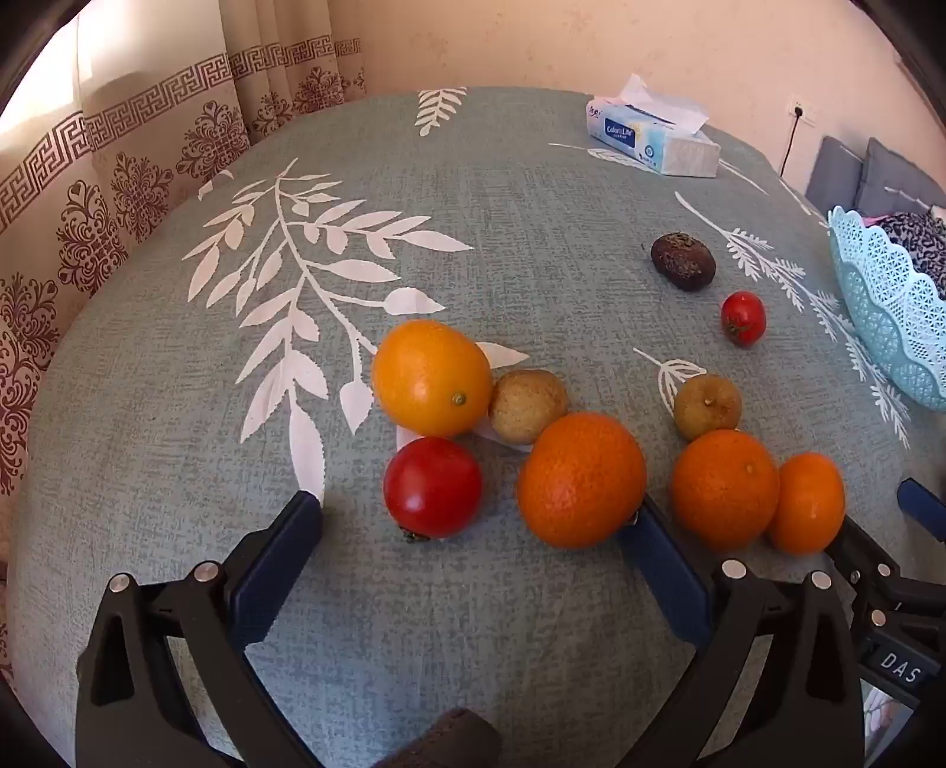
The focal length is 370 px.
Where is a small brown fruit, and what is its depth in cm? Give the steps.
Location: (528, 407)
Endpoints: (494, 430), (555, 375)
Apparent size = sqrt((555 - 494)**2 + (430 - 375)**2) = 82 px
Physical size ~ 2.6 cm
Depth = focal length * physical size / apparent size = 370 * 2.6 / 82 = 11.7 cm
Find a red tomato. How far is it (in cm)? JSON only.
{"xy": [430, 486], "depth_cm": 9.3}
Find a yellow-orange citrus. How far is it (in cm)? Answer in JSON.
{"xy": [430, 377], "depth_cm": 10.2}
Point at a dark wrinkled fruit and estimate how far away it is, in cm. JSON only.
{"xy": [683, 261], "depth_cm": 16.0}
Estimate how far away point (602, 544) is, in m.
0.101
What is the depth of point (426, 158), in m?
0.268
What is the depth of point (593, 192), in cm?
22.8
